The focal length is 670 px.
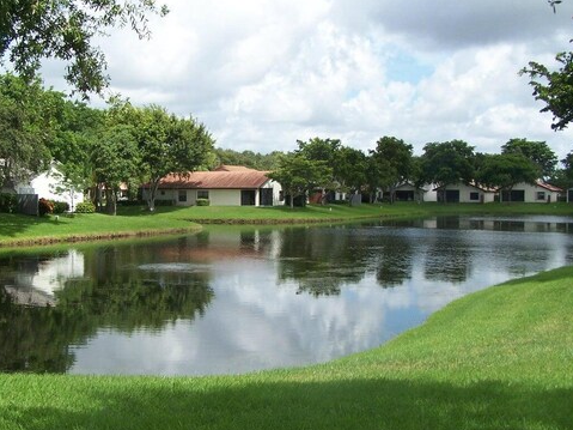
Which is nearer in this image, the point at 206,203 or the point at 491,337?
the point at 491,337

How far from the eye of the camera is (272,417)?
672 cm

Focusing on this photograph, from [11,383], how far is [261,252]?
30.4 m

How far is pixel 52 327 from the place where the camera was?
18.0 metres

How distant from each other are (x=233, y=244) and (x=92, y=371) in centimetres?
3033

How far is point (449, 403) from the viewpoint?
6.97 meters

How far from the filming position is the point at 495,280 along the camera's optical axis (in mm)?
27509

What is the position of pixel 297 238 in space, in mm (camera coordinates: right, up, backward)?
(779, -1756, -49144)

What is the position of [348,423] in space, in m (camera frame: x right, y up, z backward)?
(0.59, -1.98, -6.41)

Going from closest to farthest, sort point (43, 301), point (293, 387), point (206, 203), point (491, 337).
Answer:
point (293, 387) < point (491, 337) < point (43, 301) < point (206, 203)

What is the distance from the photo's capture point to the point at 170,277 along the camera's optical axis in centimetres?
2791

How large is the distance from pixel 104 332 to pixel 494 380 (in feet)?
39.2

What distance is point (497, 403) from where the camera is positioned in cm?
685

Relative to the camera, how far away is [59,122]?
178 ft

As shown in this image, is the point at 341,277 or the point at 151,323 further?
the point at 341,277

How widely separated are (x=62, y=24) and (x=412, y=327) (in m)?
13.2

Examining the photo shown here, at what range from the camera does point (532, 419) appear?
617 centimetres

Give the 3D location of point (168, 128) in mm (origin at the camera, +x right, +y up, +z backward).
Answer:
(-11732, 8525, -65662)

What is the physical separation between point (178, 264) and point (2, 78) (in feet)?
88.7

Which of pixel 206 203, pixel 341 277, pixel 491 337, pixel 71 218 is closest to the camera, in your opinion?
pixel 491 337

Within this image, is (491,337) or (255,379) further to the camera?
(491,337)

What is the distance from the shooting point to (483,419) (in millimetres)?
6278

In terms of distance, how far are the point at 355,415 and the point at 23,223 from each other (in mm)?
43019
